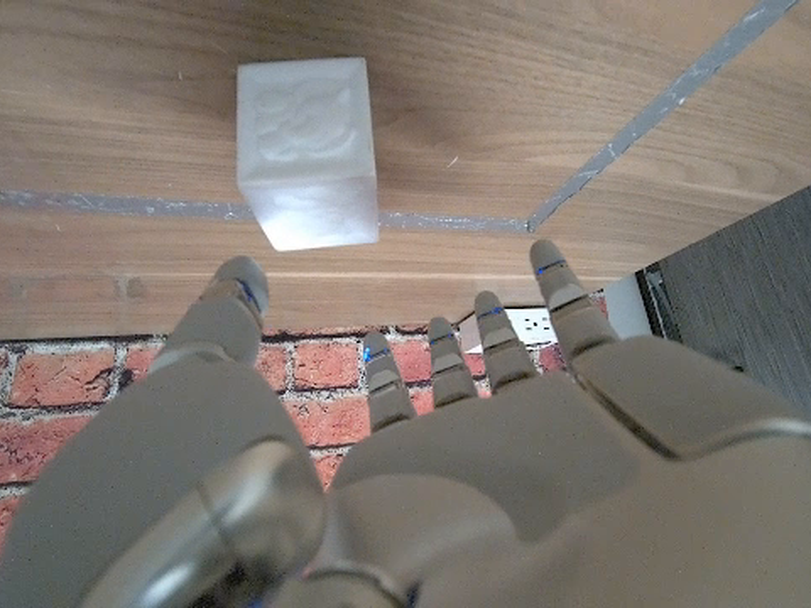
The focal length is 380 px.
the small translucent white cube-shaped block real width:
5.0 cm.
